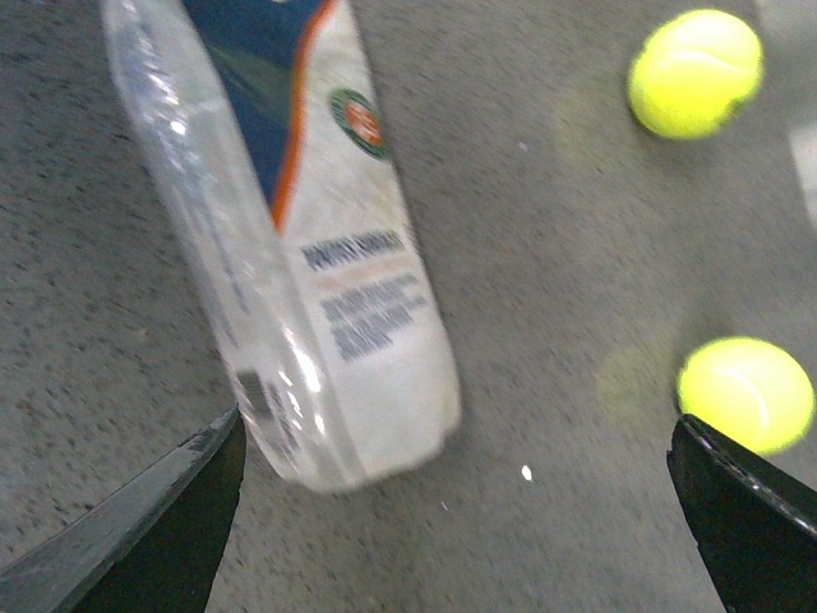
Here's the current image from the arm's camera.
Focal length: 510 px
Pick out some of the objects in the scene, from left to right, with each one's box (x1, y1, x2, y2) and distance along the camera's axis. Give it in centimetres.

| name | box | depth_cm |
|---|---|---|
| white plastic package | [103, 0, 460, 492] | 15.6 |
| yellow tennis ball | [628, 9, 763, 139] | 28.4 |
| yellow tennis ball | [678, 337, 814, 455] | 27.4 |

